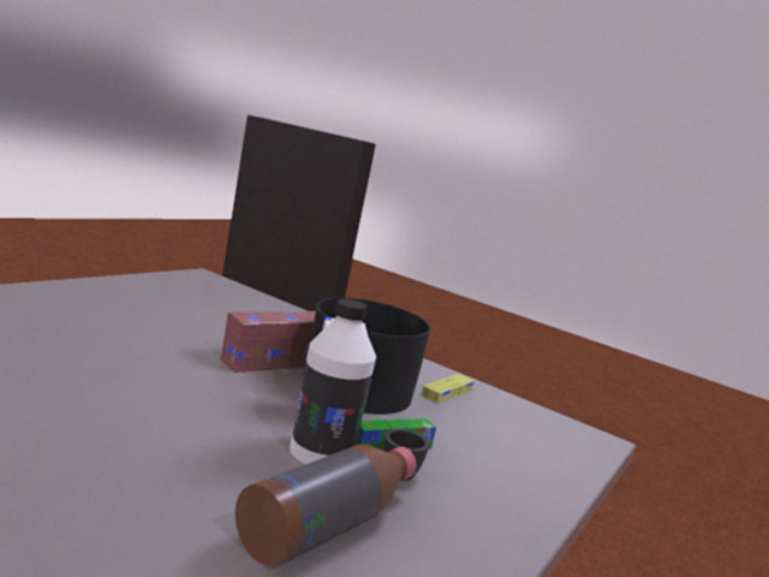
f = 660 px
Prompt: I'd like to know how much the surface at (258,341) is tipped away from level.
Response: approx. 90°

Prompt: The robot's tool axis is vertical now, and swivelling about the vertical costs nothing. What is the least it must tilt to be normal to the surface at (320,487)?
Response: approx. 30°

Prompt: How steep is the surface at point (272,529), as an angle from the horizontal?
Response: approx. 90°

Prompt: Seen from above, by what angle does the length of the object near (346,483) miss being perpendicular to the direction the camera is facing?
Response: approx. 51°

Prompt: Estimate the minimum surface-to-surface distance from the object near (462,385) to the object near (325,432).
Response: approx. 8.0 in

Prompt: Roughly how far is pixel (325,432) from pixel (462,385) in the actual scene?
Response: approx. 12.9 in

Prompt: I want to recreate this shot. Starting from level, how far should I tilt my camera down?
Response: approx. 13°

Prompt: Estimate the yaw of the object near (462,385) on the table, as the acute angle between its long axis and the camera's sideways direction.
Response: approx. 53°

